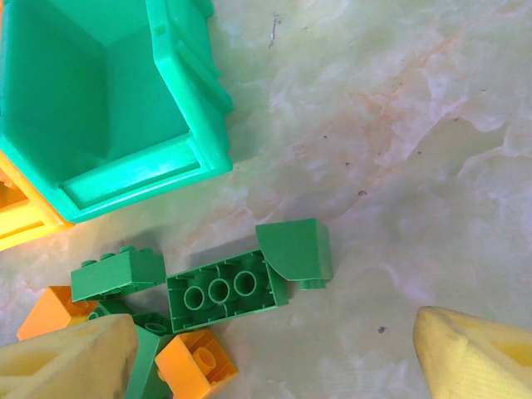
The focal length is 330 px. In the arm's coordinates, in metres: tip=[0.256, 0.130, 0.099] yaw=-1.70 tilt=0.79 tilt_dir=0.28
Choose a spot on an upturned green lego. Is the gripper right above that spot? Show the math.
Upturned green lego: pixel (224, 289)
Spot straight below the gripper: (336, 309)
Error right in the picture: about -0.059 m
Error up in the picture: about 0.011 m
Picture right, in the arm's axes = (cos(yaw), sin(yaw)) = (cos(-1.70), sin(-1.70)) = (-0.129, -0.992)
Picture up, in the arm's axes = (-sin(yaw), cos(yaw)) = (0.992, -0.129)
Move = error right * picture right + error up * picture up = -0.059 * (-0.129, -0.992) + 0.011 * (0.992, -0.129) = (0.019, 0.057) m
Goal = tip + move = (0.256, 0.130) + (0.019, 0.057) = (0.275, 0.187) m
Length of the move = sqrt(0.019^2 + 0.057^2) = 0.060 m
Lined up (within 0.02 m)? 0.060 >= 0.02, so no
